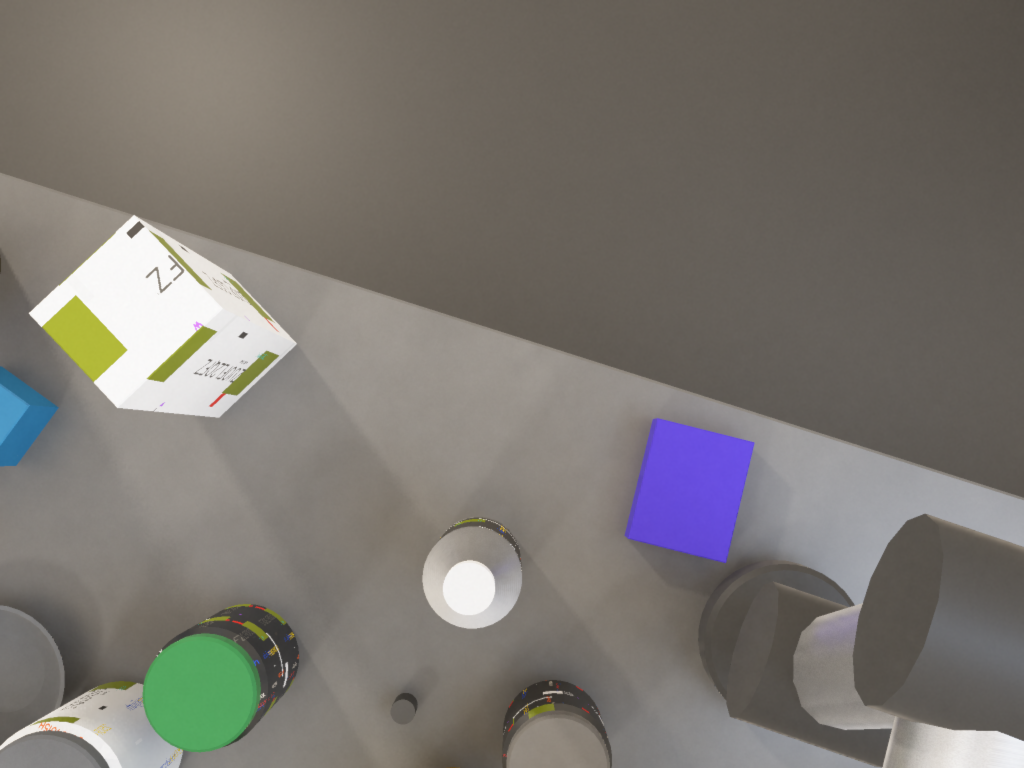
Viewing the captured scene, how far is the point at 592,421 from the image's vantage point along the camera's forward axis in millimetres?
838

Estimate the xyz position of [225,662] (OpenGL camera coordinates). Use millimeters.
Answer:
(-176, -171, -700)

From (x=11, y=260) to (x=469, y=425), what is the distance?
0.361 metres

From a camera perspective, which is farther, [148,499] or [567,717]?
[148,499]

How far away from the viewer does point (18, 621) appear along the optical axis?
81.6 centimetres

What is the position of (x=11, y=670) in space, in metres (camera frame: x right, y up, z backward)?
(-0.362, -0.207, -0.825)

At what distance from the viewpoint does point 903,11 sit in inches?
66.31

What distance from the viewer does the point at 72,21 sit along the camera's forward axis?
5.528ft

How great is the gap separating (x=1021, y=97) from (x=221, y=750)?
1.455 meters

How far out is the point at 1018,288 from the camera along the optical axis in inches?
65.42

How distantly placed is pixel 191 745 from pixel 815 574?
43.0cm

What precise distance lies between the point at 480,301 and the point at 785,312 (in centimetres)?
44.4

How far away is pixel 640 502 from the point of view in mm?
806

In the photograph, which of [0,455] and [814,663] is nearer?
[814,663]

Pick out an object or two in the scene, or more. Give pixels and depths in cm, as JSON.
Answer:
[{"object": "cap", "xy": [404, 708], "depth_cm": 80.5}, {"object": "box", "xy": [689, 490], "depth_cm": 80.7}]

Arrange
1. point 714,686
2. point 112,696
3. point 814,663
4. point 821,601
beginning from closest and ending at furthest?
point 814,663 → point 821,601 → point 112,696 → point 714,686

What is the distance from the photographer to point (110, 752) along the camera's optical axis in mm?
700

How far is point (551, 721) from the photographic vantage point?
72.7 cm
